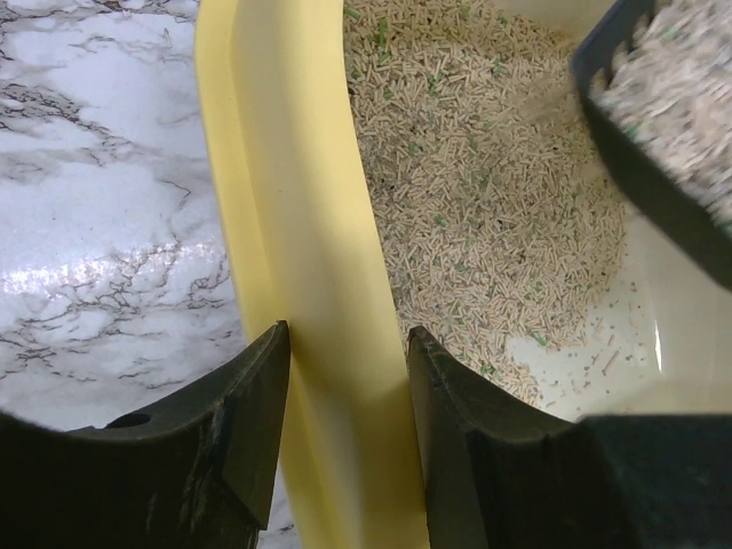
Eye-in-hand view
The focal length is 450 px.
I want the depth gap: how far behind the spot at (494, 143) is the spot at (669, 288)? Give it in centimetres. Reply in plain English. Just about 4.0 cm.
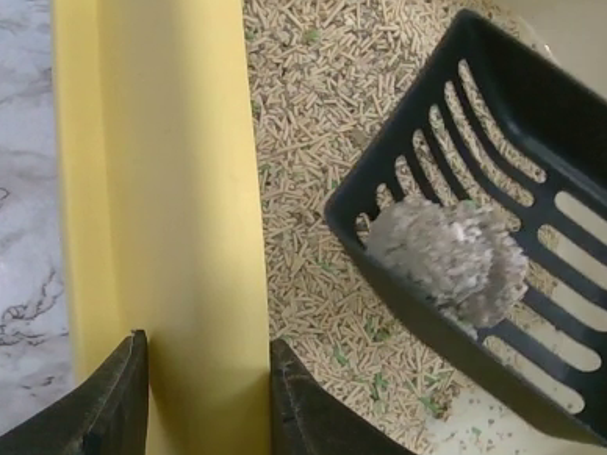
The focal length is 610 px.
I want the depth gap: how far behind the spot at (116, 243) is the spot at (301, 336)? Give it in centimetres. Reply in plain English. Just about 10.7 cm.
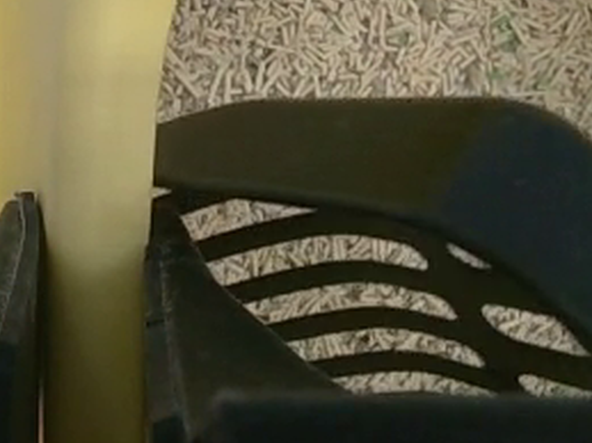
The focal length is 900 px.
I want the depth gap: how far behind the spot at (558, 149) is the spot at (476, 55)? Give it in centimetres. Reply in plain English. Just about 18.6 cm.
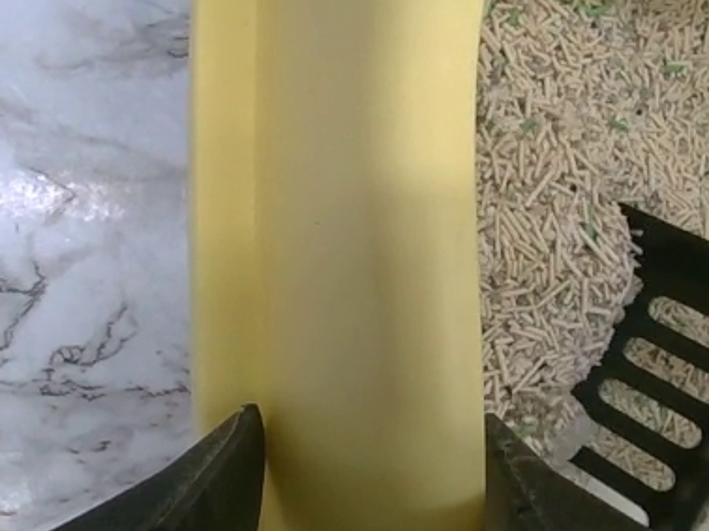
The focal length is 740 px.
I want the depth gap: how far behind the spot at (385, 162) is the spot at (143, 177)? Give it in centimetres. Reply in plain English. Just about 11.4 cm.
